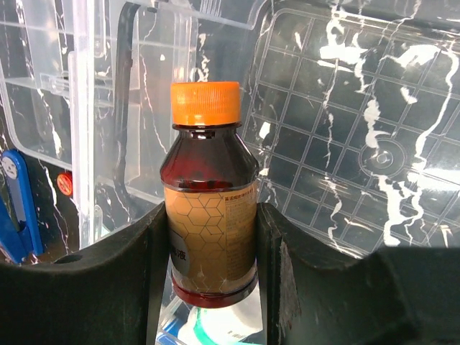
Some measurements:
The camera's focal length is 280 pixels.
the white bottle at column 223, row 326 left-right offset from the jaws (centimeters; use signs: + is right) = 0.2
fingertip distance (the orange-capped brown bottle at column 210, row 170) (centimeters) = 4.2
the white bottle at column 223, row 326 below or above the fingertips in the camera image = below
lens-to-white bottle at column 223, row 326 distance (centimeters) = 21.7
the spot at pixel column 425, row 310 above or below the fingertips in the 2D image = below
